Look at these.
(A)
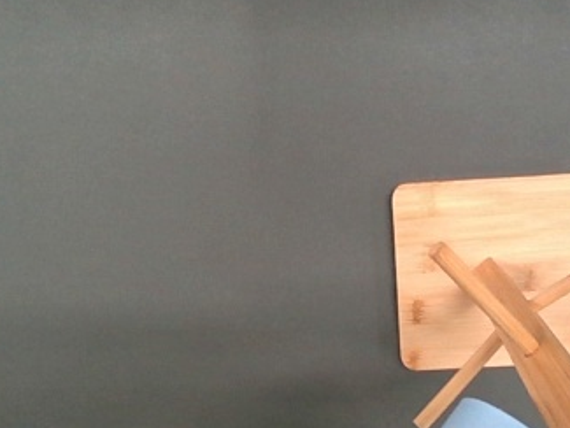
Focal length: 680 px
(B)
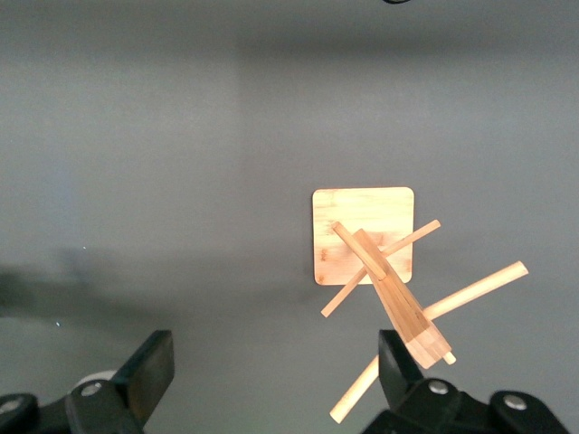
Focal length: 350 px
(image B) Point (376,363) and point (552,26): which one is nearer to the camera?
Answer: Should be point (376,363).
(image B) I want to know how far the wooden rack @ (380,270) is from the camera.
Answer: It's about 36.0 cm away.
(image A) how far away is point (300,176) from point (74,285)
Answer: About 22.2 cm.
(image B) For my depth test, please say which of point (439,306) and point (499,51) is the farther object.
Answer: Farther: point (499,51)
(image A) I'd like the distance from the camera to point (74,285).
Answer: 61.0 cm or so.
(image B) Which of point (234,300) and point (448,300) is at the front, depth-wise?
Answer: Point (448,300) is closer.
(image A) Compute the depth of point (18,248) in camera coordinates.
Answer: Approximately 61.2 cm.
